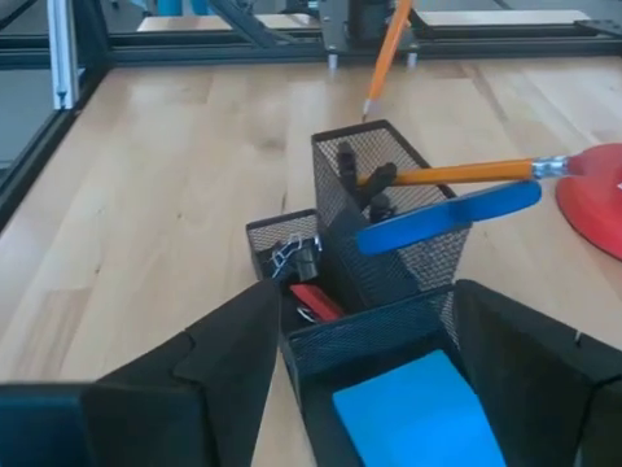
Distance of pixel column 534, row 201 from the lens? ~147 millimeters.
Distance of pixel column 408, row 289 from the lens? ~235 millimeters.
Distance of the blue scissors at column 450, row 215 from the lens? ~154 millimeters.
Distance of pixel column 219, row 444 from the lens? ~64 millimeters.
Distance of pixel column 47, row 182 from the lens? ~409 millimeters.
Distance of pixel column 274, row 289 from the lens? ~95 millimeters.
